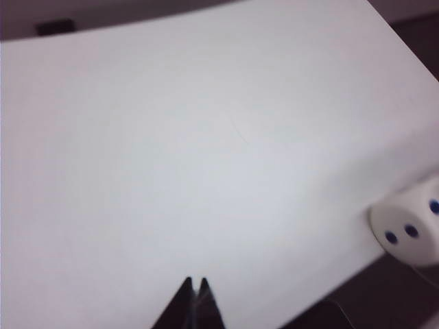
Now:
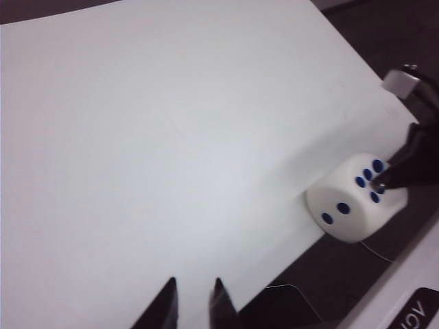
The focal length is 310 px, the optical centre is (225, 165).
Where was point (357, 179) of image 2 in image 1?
[432, 204]
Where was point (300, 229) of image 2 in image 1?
[359, 246]
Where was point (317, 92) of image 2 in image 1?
[388, 106]
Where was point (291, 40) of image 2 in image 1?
[365, 52]
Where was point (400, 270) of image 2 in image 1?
out of view
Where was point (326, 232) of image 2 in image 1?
[387, 252]
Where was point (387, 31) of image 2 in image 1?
out of view
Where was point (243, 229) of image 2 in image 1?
[300, 238]
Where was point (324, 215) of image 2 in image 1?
[387, 234]
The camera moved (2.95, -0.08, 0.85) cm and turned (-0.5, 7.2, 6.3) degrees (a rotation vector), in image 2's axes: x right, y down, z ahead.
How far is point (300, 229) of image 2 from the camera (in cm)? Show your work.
In image 1: (359, 246)
Lens distortion: small
With the camera's turn undone = (359, 246) rotated by (0.5, -7.2, -6.3) degrees = (322, 227)
Disparity in x = 322 - 300 = 22 px
Pixels from centre = 322 - 225 = 97 px
Depth = (focal length * move right - pixels from centre * move ahead) / disparity = (310 * 2.95 - 97 * 0.85) / 22 = (914.5 - 82.45) / 22 = 832.05 / 22 = 37.8 cm
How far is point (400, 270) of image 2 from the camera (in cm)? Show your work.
In image 1: out of view, so can't triangulate
Estimated depth ≈ 35.1 cm
